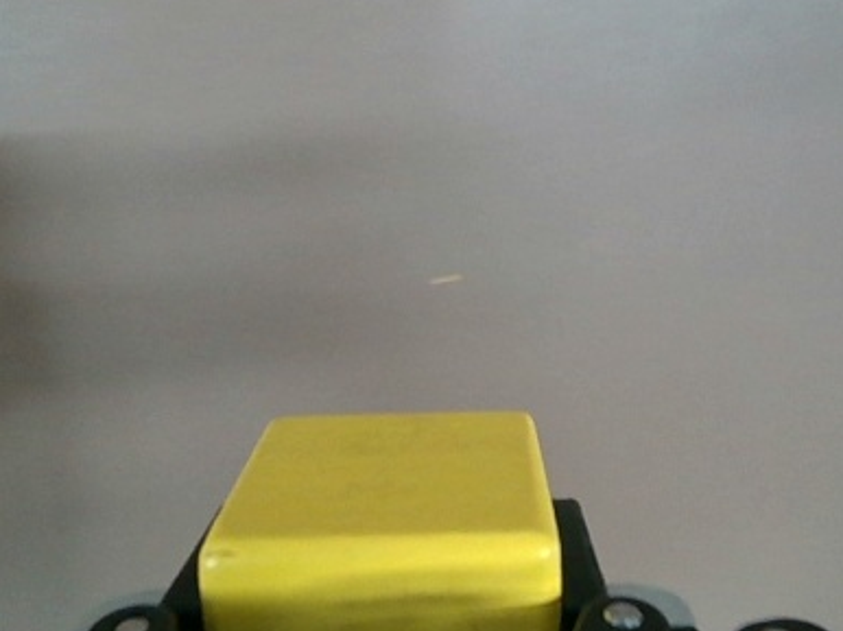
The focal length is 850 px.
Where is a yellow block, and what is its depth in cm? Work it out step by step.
Position in the image: (378, 577)
Opposite edges: (199, 582), (560, 582)
Apparent span = 560 − 199 = 361 px
Actual span ≈ 5.1 cm
Depth = focal length × actual span ÷ apparent span = 850 × 5.1 ÷ 361 = 12.0 cm
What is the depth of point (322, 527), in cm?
12.2
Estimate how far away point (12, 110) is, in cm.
49.6
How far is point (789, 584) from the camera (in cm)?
56.0
